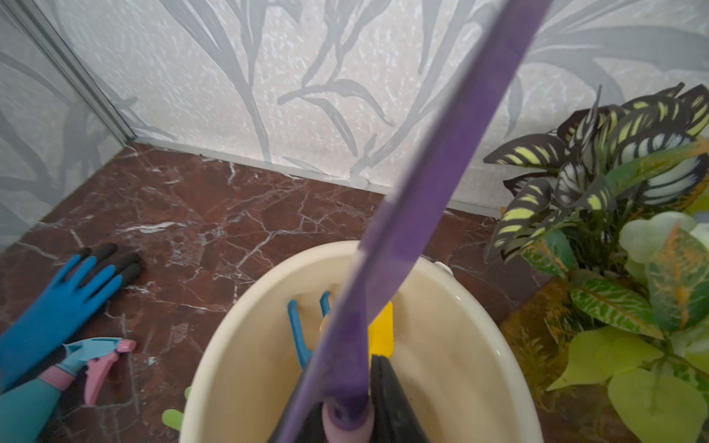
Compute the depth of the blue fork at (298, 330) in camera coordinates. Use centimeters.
23.3 cm.
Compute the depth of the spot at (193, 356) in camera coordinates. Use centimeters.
34.1 cm.
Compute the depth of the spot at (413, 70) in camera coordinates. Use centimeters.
35.8 cm.
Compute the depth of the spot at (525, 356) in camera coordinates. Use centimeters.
27.9 cm.
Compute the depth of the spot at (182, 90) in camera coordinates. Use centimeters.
49.8 cm.
